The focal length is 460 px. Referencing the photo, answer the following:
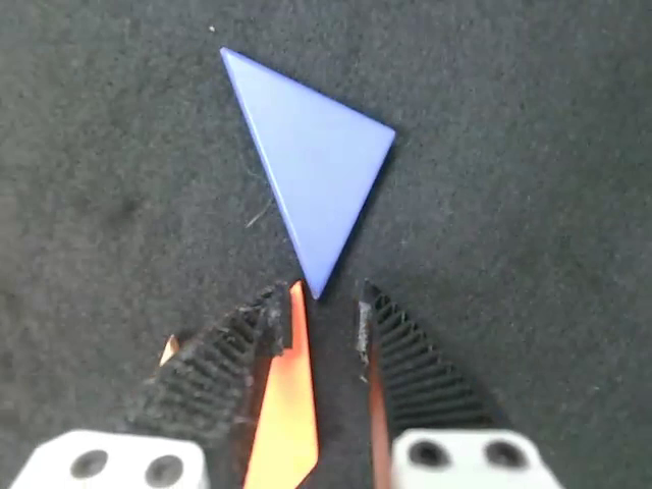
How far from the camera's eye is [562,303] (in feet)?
0.476

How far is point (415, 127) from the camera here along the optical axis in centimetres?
13.3

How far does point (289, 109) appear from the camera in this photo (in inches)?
4.92

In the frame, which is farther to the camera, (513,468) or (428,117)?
(428,117)

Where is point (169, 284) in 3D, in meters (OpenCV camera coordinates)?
(-0.043, 0.013, 0.132)

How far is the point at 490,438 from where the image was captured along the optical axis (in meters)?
0.078

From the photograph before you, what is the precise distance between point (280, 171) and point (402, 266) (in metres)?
0.047

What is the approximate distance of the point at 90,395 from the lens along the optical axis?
5.26 inches

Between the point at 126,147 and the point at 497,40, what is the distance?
0.108 m

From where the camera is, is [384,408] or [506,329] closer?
[384,408]

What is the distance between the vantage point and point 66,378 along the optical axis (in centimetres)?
13.2

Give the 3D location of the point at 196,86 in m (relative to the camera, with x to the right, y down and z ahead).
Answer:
(-0.034, -0.042, 0.128)

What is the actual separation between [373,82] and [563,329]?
97 millimetres

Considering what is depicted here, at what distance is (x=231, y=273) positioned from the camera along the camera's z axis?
0.441 feet

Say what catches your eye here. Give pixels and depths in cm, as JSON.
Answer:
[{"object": "blue triangle", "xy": [316, 164], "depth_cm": 12.7}]

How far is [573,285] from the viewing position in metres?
0.144

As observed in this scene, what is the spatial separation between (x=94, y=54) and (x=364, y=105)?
74 mm
